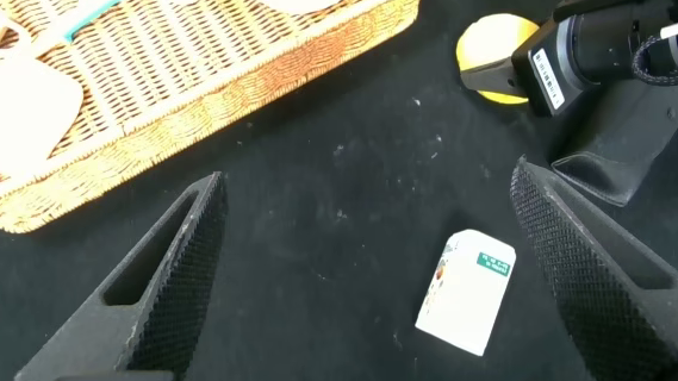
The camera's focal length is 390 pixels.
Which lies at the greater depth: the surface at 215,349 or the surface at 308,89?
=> surface at 308,89
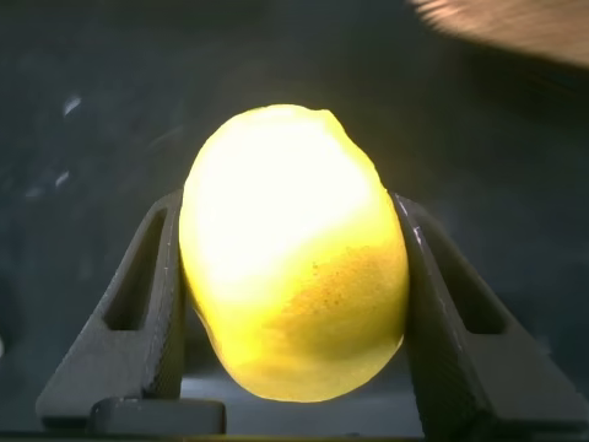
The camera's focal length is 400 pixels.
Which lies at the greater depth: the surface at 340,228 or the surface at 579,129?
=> surface at 579,129
